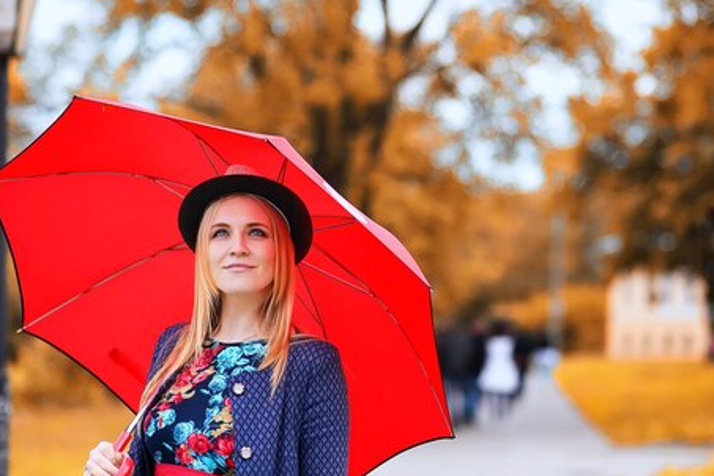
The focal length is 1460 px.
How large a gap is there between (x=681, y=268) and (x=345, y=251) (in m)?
42.9

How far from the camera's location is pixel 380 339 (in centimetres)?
402

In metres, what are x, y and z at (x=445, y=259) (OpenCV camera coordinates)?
(1.53, 0.37, 25.18)

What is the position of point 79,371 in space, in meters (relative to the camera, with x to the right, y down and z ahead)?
(-4.57, 2.20, 24.14)

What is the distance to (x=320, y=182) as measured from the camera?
3484 mm

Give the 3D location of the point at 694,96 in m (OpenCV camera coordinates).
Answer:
(4.41, -1.84, 18.97)

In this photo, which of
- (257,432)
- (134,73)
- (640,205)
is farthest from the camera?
(640,205)

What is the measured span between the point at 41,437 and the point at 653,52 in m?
9.07

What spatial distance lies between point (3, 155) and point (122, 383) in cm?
387

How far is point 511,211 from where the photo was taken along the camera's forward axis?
75.3 ft

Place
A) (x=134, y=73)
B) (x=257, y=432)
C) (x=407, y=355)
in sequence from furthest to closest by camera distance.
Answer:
(x=134, y=73) → (x=407, y=355) → (x=257, y=432)

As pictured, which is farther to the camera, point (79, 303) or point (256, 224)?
point (79, 303)

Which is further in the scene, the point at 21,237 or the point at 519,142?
the point at 519,142

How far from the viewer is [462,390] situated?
22865mm

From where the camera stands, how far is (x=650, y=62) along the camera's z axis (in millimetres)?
18491

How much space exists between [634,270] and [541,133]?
73.4 feet

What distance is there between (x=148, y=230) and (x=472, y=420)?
64.8 ft

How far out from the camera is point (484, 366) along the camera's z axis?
23135 mm

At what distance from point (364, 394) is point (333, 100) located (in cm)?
1311

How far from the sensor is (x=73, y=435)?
18364mm

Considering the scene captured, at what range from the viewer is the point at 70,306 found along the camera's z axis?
14.4 feet

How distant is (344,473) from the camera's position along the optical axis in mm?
3238

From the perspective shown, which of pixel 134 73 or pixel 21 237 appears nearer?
pixel 21 237
